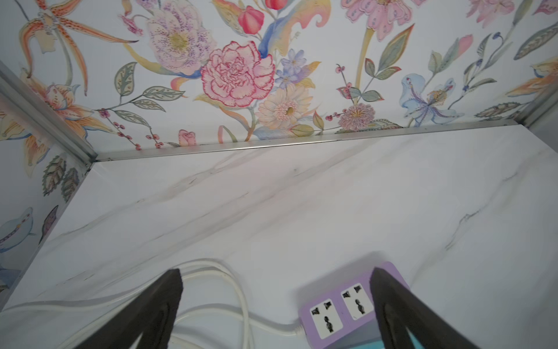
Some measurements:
The 3D distance between the point at (149,152) and the point at (167,279) comes to 52.9 cm.
The point at (214,93) sits 43.2 cm from the camera.
The point at (167,279) sits 8.6 cm from the camera.
A straight line from the point at (218,117) to the point at (80,267) would be 37.2 cm long.
The point at (149,152) is at a depth of 52.0 cm.
distance from the point at (86,112) to the point at (48,126) is roughly 8.5 cm
